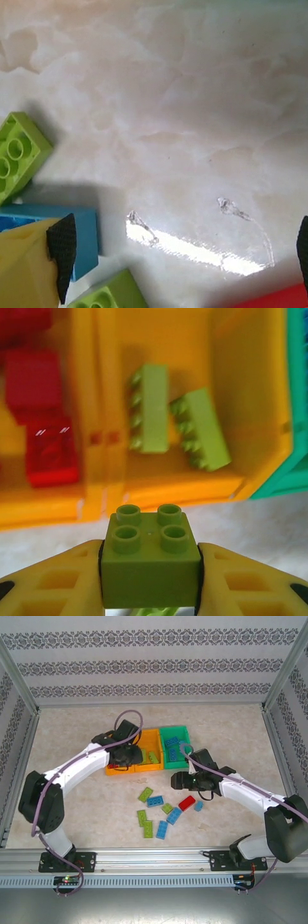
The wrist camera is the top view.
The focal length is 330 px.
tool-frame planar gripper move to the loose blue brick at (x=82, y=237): Left by 5.3 cm, down by 6.3 cm
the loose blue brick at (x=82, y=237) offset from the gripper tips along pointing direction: 5.7 cm
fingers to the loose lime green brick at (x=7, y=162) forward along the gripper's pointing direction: 9.4 cm
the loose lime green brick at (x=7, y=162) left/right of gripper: Left
